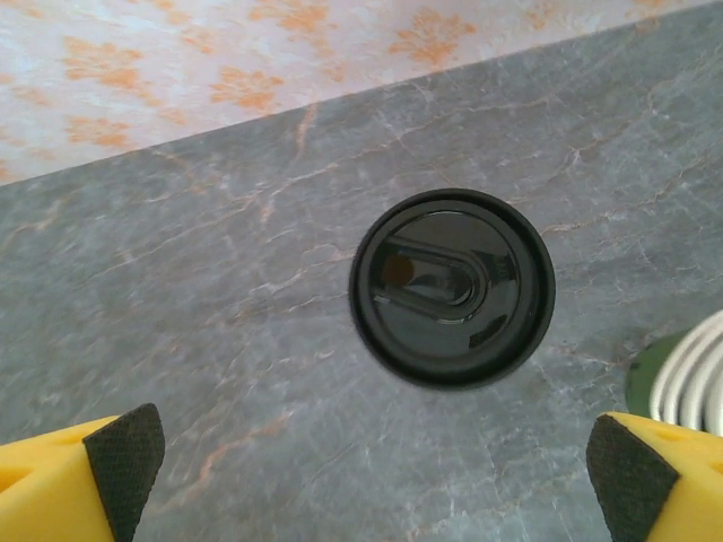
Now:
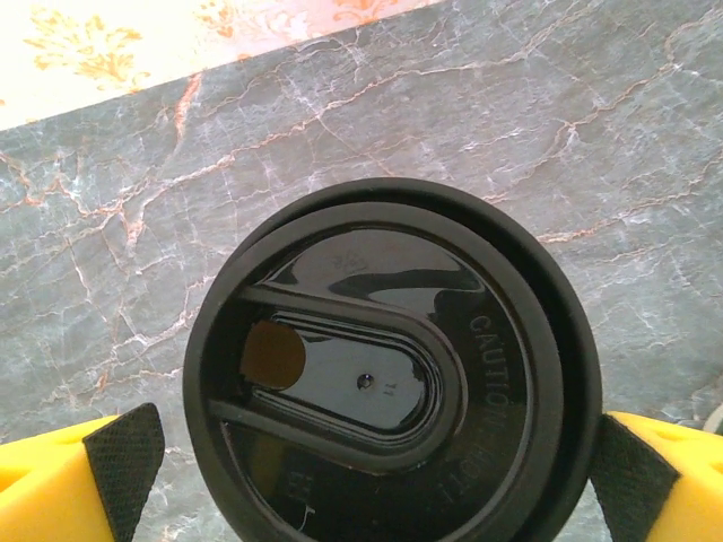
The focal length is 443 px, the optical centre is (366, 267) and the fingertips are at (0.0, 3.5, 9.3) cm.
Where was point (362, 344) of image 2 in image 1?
[442, 266]
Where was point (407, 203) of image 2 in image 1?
[468, 202]
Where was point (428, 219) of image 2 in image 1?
[479, 210]
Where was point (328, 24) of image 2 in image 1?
[408, 73]
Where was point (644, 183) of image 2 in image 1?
[624, 192]
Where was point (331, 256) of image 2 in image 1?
[428, 225]
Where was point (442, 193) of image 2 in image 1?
[485, 198]
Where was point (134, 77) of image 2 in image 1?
[270, 106]
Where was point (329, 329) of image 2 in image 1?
[425, 258]
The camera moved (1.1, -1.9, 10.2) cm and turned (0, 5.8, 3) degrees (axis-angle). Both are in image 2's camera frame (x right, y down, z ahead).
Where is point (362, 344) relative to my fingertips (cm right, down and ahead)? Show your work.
Same point in image 1: (442, 266)
Lens distortion: small
Corrected for the turn = (442, 266) rotated by (0, -5.8, -3) degrees = (396, 263)
Disparity in y = 263 − 344 = -81 px
Pixels from centre = 263 − 267 = -4 px
Depth = (focal length × move down − pixels from centre × move ahead) / disparity = (443 × (-1.9) − (-4) × 10.2) / (-81) = (-841.7 − (-40.8)) / (-81) = -800.9 / (-81) = 9.9 cm
Right of the camera = (x − centre x) × depth / focal length = (362 − 366) × 9.9 / 443 = -0.1 cm
Down from the camera = (y − centre y) × depth / focal length = (344 − 267) × 9.9 / 443 = 1.7 cm
Offset = (right, down, depth) − fingertips = (-0.1, 1.7, 9.9) − (0.0, 3.5, 9.3) = (-0.1, -1.8, 0.6) cm
Would closing now pinch that exact spot? maybe
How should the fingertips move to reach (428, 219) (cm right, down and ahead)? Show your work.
Same point in image 1: (479, 210)
Lens distortion: too large to triangulate
Estimated depth ≈ 9.5 cm
Right of the camera = (x − centre x) × depth / focal length = (428 − 366) × 9.5 / 443 = 1.3 cm
Down from the camera = (y − centre y) × depth / focal length = (219 − 267) × 9.5 / 443 = -1.0 cm
Offset = (right, down, depth) − fingertips = (1.3, -1.0, 9.5) − (0.0, 3.5, 9.3) = (1.3, -4.5, 0.2) cm
Would closing now pinch that exact spot? no
